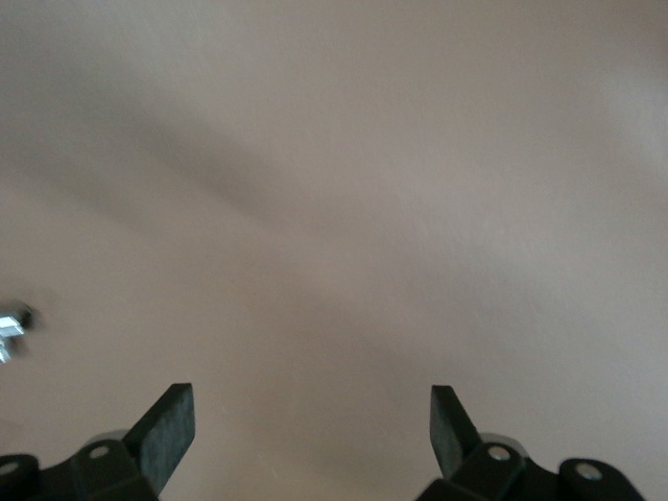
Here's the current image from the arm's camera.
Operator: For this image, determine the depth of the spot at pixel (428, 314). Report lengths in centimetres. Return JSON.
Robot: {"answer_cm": 33.5}
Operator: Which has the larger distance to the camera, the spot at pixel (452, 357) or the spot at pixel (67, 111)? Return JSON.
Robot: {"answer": "spot at pixel (452, 357)"}
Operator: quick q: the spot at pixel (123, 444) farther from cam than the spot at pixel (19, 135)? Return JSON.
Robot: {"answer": false}
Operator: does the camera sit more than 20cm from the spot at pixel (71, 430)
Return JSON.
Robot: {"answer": true}
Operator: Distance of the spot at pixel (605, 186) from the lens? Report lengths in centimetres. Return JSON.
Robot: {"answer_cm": 31.3}
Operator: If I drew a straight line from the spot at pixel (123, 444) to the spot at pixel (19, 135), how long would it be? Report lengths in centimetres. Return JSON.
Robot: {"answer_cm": 25.6}
